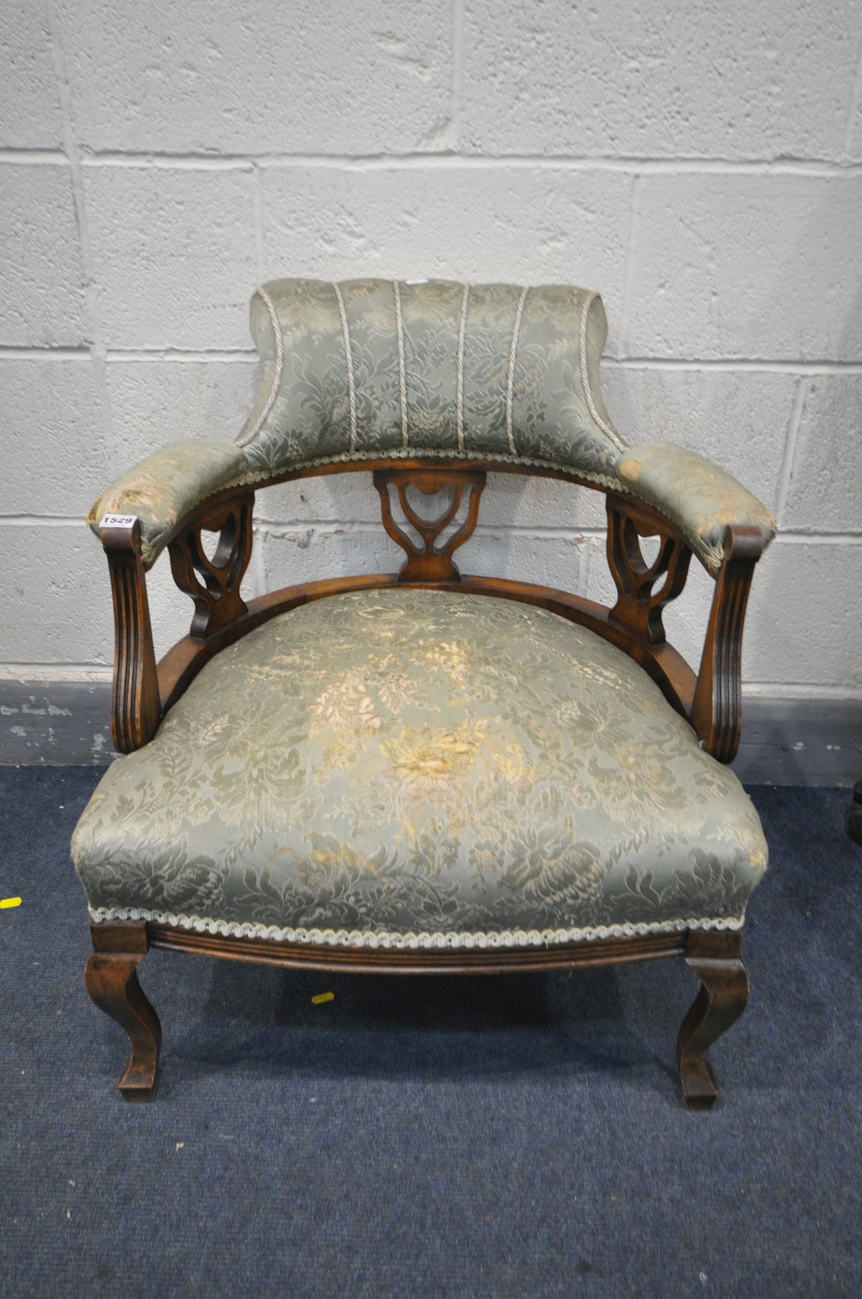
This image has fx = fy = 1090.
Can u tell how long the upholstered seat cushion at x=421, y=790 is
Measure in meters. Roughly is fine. 0.56 meters
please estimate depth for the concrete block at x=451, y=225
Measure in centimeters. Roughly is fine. 131 centimeters
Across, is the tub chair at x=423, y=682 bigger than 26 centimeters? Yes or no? Yes
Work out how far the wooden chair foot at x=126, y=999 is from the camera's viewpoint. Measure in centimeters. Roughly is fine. 102 centimeters
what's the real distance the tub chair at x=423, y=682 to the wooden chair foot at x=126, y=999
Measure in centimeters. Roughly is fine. 41 centimeters
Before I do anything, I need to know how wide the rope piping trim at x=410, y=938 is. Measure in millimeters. 14 millimeters
